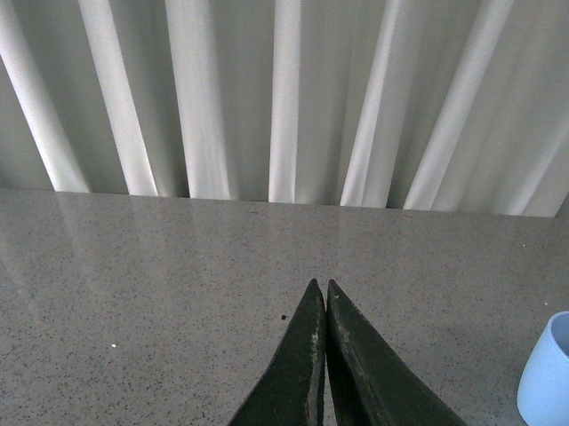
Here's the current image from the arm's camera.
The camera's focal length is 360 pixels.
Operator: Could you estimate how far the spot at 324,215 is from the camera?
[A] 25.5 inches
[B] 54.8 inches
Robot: [A]
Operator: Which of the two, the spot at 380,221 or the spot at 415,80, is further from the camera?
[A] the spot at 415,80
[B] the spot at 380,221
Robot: [B]
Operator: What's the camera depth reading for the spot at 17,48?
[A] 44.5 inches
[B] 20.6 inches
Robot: [B]
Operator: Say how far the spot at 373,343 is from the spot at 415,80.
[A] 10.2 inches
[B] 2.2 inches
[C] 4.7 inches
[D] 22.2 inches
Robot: [D]
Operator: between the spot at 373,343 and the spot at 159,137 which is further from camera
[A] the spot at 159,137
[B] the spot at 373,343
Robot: [A]
